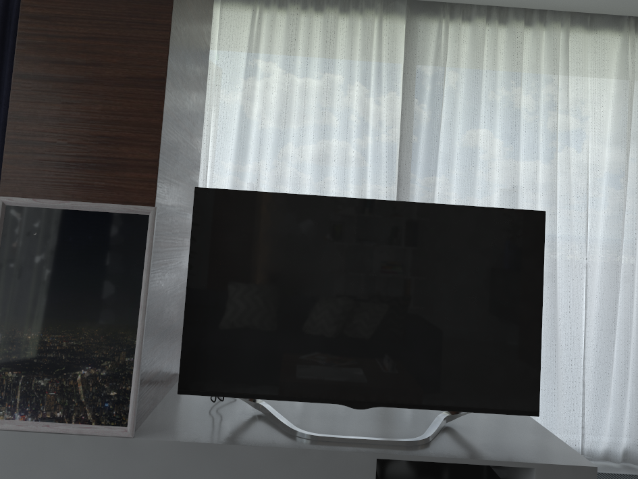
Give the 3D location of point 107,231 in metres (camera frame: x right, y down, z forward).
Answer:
(-0.67, -0.03, 1.89)

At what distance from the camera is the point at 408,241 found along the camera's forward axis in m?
2.08

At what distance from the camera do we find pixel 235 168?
11.0 feet

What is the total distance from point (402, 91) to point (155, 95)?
73.9 inches

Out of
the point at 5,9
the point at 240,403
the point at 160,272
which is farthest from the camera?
the point at 5,9

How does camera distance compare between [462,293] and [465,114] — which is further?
[465,114]

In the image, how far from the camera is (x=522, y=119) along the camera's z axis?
349 centimetres

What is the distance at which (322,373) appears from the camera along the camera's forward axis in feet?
6.80

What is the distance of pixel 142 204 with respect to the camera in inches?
74.8

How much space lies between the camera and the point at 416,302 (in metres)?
2.09

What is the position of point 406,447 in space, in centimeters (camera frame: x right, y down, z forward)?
(27, 65, 195)

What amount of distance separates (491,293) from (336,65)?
1.89 metres

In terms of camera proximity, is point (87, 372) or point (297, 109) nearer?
point (87, 372)

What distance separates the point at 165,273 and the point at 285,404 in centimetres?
68

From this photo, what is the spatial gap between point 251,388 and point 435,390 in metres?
0.62

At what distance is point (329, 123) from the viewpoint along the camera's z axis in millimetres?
3405

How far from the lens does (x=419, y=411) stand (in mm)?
2375

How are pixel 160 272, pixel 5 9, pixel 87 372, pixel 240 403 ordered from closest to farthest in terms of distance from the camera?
1. pixel 87 372
2. pixel 160 272
3. pixel 240 403
4. pixel 5 9

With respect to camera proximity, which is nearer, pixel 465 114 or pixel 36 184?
pixel 36 184

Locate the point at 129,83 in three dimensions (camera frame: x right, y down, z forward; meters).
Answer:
(-0.62, -0.51, 1.90)

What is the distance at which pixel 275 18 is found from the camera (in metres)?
3.43

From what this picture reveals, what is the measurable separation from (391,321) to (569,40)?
237cm

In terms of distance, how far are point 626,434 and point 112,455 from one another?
291cm
